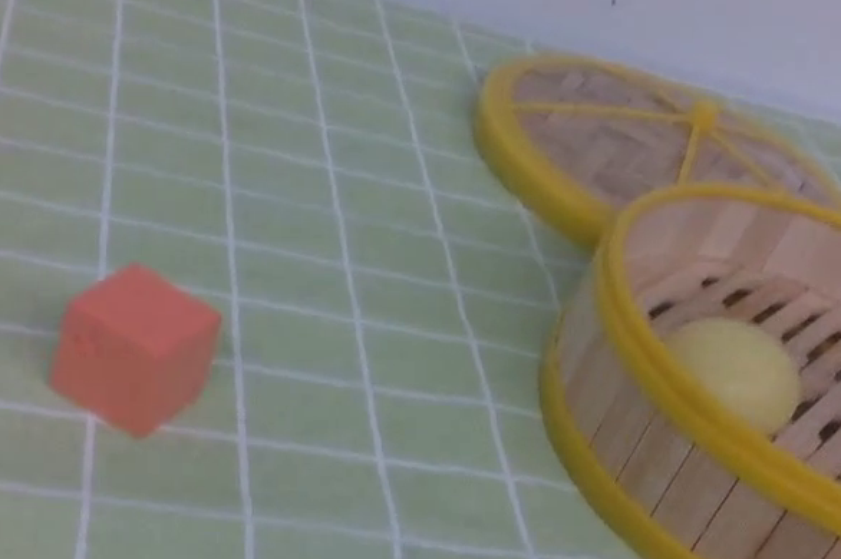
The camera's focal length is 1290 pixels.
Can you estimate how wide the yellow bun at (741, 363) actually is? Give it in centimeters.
4.8 centimeters

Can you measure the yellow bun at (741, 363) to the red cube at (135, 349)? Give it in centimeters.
20.8 centimeters

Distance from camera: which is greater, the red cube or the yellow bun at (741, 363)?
The yellow bun

